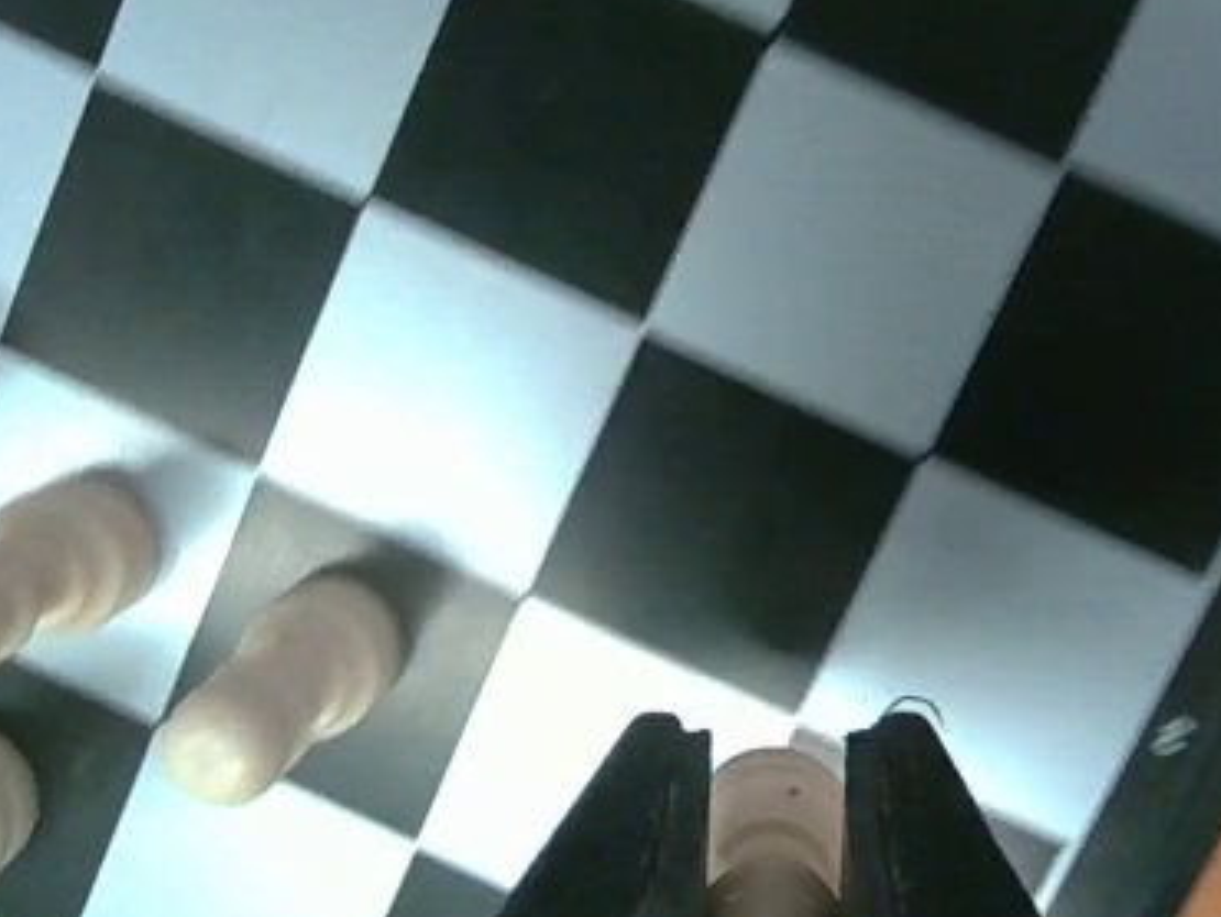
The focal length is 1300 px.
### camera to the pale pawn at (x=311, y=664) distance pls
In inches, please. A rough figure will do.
Measured from the camera, the pale pawn at (x=311, y=664) is 5 inches away.

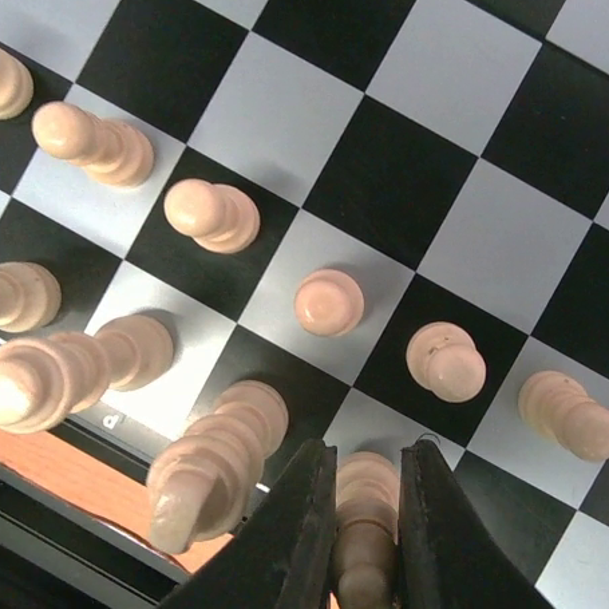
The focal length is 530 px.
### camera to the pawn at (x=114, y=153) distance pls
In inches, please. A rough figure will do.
Measured from the camera, the pawn at (x=114, y=153) is 4 inches away.

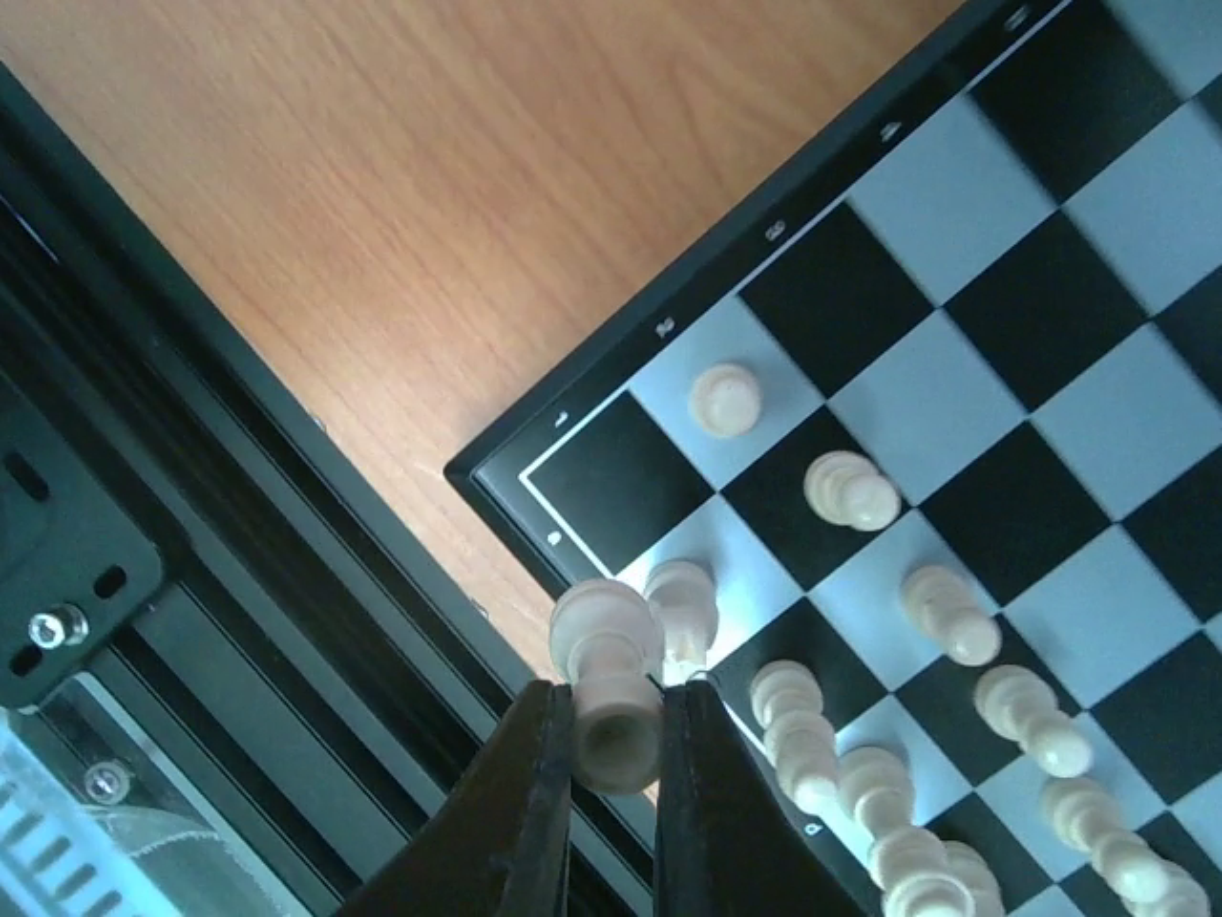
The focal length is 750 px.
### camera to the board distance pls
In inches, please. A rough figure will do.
Measured from the camera, the board is 6 inches away.

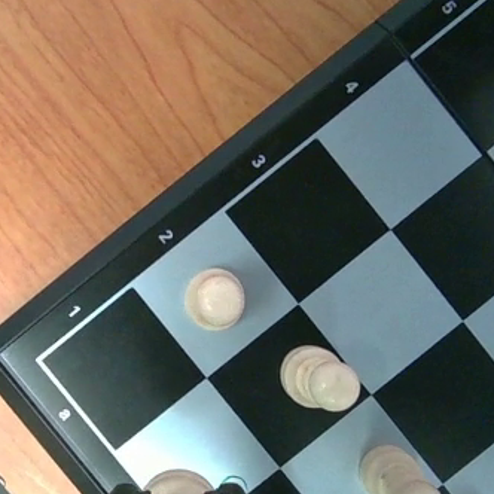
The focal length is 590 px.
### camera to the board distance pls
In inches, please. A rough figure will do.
Measured from the camera, the board is 6 inches away.

